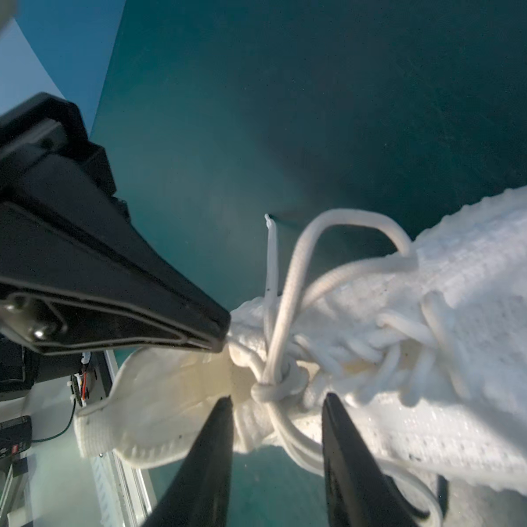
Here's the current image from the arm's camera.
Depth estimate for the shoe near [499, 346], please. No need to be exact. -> Roughly 4 inches
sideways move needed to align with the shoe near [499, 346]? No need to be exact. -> Right by 3 inches
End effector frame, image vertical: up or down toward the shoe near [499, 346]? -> Up
